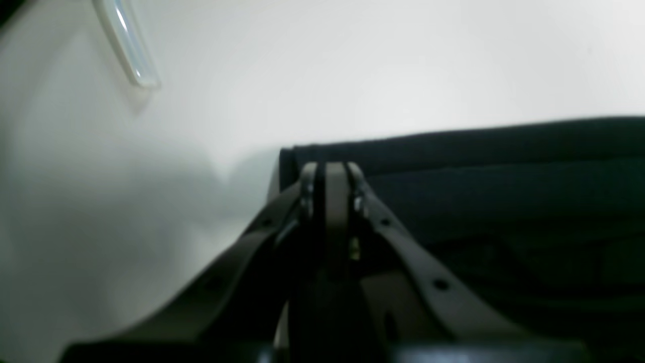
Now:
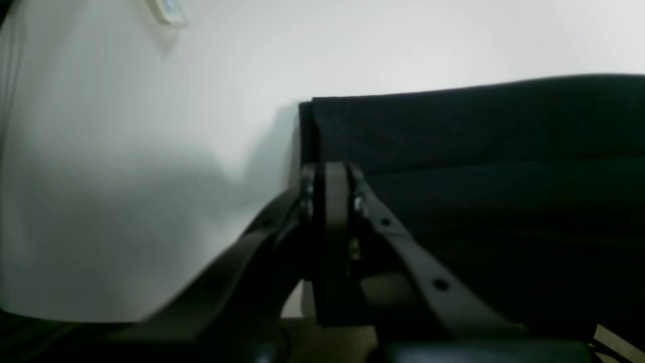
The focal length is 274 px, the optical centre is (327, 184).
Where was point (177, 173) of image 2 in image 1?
[142, 229]
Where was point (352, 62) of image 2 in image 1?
[325, 125]
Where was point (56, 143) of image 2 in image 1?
[15, 193]
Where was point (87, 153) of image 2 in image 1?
[47, 205]
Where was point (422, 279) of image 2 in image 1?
on the gripper
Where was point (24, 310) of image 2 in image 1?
out of view
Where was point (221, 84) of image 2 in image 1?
[194, 141]
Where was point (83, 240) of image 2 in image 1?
[35, 298]
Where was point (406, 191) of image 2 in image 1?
hidden
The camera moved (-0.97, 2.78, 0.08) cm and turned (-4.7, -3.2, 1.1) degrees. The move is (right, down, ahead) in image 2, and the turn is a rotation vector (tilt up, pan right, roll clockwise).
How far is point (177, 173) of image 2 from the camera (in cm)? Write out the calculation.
In image 1: (142, 229)
Lens distortion: small
Without the rotation = (142, 229) rotated by (4.7, 3.2, -1.1) degrees = (166, 208)
Shift in y = 208 - 173 = 35 px
Pixels from centre = 208 - 184 = 24 px
Depth = (focal length * move down - pixels from centre * move ahead) / shift = (274 * 2.78 - 24 * 0.08) / 35 = (761.72 - 1.92) / 35 = 759.8 / 35 = 21.7 cm
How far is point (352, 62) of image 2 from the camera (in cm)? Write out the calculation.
In image 1: (325, 125)
Lens distortion: small
Without the rotation = (325, 125) rotated by (4.7, 3.2, -1.1) degrees = (339, 101)
Shift in y = 101 - 62 = 39 px
Pixels from centre = 101 - 184 = -83 px
Depth = (focal length * move down - pixels from centre * move ahead) / shift = (274 * 2.78 - (-83) * 0.08) / 39 = (761.72 - (-6.64)) / 39 = 768.36 / 39 = 19.7 cm
